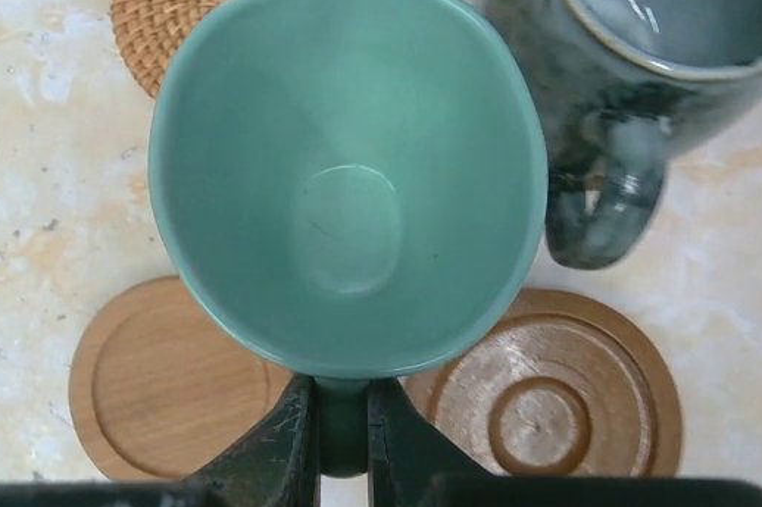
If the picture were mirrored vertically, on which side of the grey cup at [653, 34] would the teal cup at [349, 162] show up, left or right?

left

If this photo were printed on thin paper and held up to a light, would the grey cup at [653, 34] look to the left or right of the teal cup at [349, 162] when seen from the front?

right

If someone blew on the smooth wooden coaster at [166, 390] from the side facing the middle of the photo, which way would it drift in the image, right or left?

left

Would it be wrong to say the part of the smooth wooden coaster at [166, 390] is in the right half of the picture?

yes

